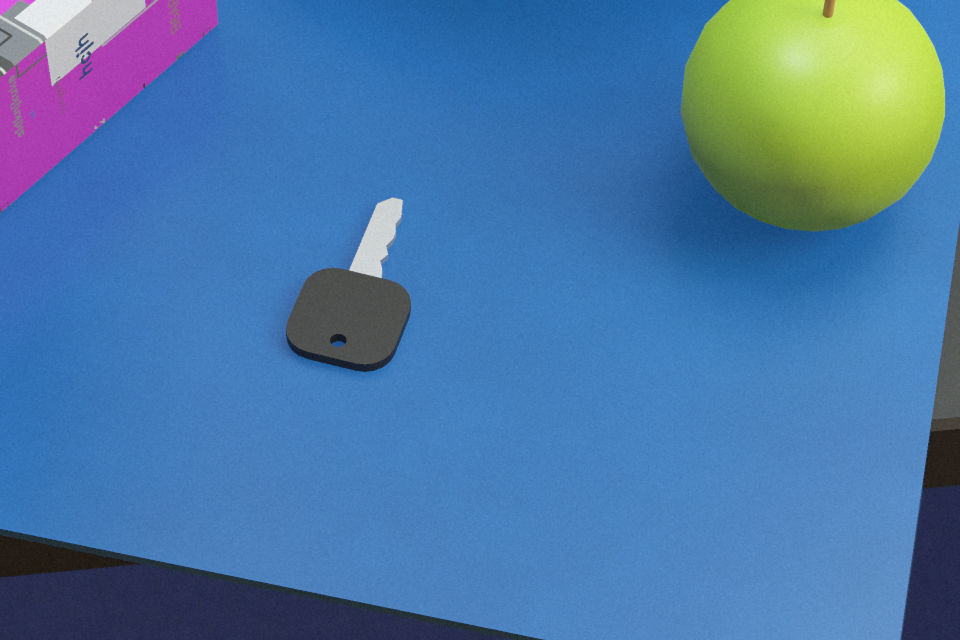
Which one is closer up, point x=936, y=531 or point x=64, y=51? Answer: point x=64, y=51
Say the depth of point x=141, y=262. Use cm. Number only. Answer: 62.2
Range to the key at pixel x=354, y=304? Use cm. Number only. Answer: 61.1
